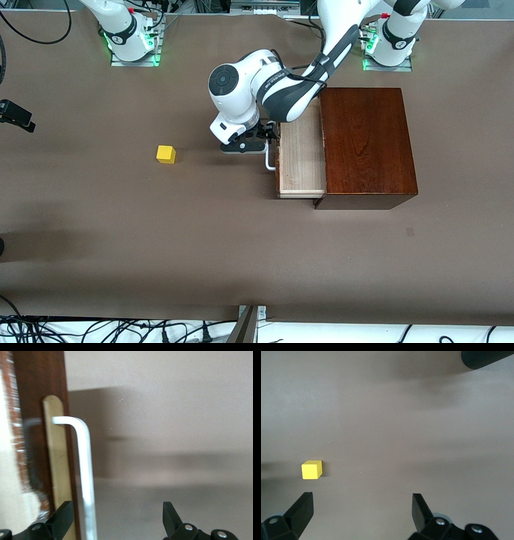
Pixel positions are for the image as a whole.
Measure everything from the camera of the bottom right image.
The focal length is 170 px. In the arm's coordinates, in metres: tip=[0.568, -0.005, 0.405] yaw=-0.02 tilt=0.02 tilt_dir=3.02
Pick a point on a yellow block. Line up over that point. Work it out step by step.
Yellow block: at (312, 470)
Going straight down, the gripper lands at: (373, 440)
Offset right in the image ≈ -0.193 m
Offset up in the image ≈ -0.085 m
Image right, in the arm's axes = (cos(yaw), sin(yaw)) = (cos(-0.02), sin(-0.02)) = (1.000, -0.020)
Image up, in the arm's axes = (-sin(yaw), cos(yaw)) = (0.020, 1.000)
Move = offset right × image right + offset up × image up = -0.193 × (1.000, -0.020) + (-0.085) × (0.020, 1.000) = (-0.195, -0.081) m
New position = tip + move = (0.568, -0.005) + (-0.195, -0.081) = (0.373, -0.086) m
Length of the move = √((-0.195)² + (-0.081)²) = 0.211 m
Already lined up (within 0.02 m)? 0.211 ≥ 0.02, so no
